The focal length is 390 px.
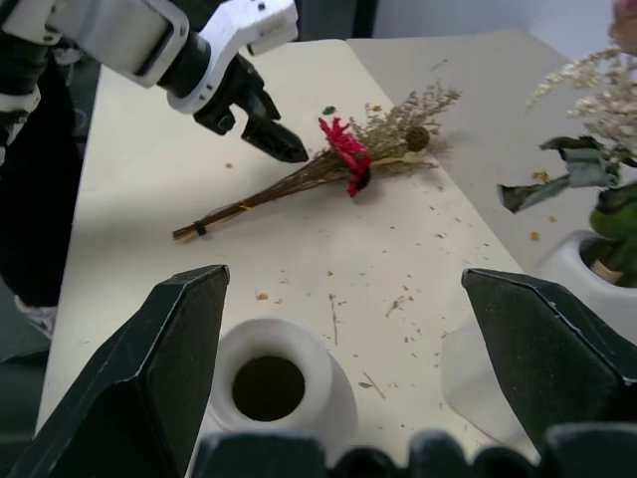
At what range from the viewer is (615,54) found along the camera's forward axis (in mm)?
139

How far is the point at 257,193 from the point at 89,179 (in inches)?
6.93

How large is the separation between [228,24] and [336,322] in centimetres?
23.2

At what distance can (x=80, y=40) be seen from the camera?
0.787 feet

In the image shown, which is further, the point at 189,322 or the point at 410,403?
the point at 410,403

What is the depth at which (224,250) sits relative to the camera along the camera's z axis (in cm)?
34.4

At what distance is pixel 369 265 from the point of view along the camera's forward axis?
1.124 feet

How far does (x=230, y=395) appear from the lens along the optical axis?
0.470 ft

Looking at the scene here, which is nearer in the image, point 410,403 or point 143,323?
point 143,323

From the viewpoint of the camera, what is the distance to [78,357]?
27.2 centimetres

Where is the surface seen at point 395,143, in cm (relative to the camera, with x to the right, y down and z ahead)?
(8.5, -9.9, 40.7)

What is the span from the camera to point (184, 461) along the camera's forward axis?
0.226 ft

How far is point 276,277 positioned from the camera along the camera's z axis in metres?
0.328

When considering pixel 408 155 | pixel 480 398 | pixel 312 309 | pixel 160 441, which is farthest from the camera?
pixel 408 155

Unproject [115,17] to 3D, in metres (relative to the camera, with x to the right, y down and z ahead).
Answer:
(-0.120, -0.135, 0.236)

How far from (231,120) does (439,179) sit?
23.0cm

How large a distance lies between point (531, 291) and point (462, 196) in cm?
36.1

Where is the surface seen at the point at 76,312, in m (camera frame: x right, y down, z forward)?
(-0.181, 0.056, 0.296)

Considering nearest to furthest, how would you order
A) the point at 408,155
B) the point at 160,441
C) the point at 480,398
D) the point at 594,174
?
the point at 160,441 → the point at 594,174 → the point at 480,398 → the point at 408,155

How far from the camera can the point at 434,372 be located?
0.921ft

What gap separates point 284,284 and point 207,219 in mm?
95

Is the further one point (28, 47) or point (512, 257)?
point (512, 257)

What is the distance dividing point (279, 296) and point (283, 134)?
0.143 m
